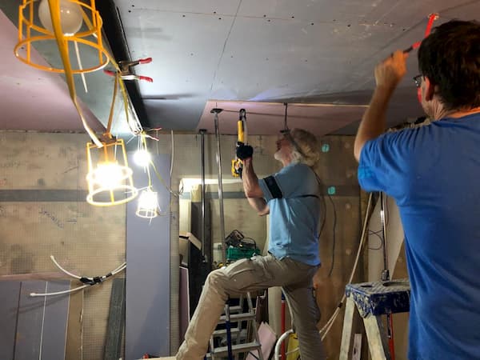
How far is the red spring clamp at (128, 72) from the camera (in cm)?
163.3
